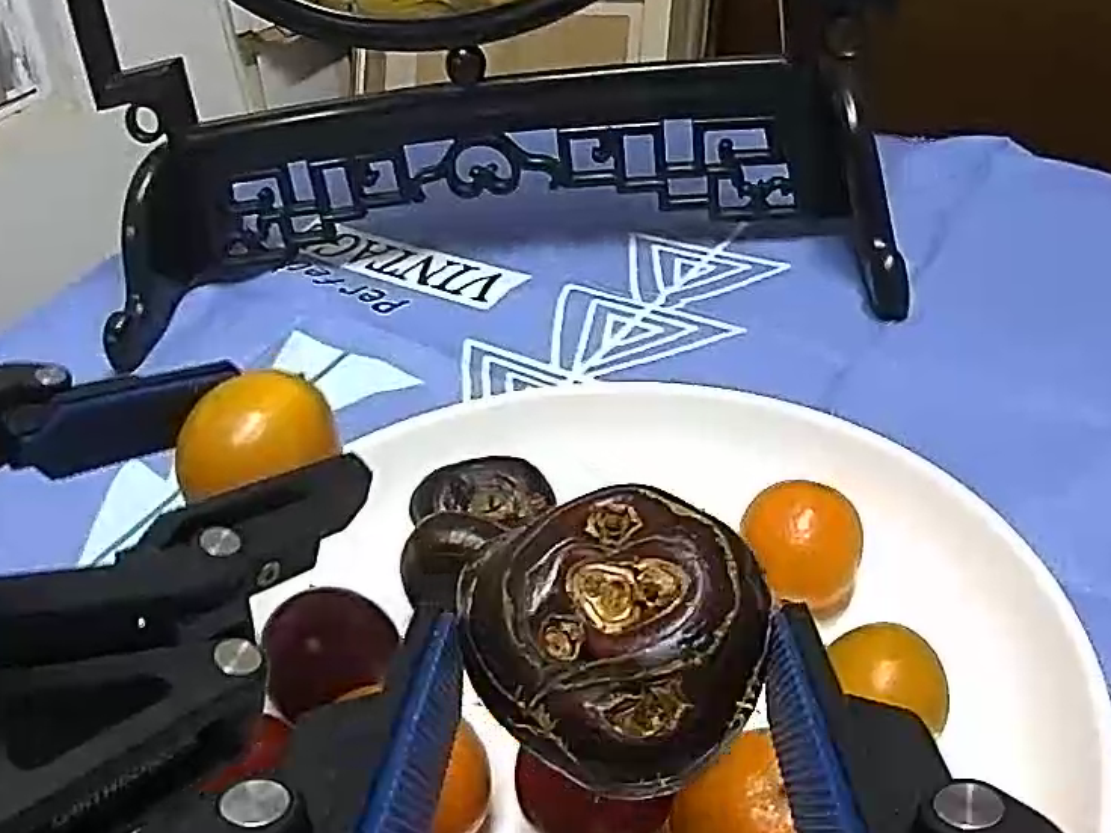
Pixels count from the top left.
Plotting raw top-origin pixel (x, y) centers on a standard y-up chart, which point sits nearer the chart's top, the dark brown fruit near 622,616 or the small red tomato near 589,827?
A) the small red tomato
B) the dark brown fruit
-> A) the small red tomato
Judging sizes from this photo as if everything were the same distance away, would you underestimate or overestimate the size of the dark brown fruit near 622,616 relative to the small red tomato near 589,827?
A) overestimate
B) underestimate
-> A) overestimate
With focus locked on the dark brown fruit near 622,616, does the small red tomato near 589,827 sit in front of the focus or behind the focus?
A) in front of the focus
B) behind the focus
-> B) behind the focus
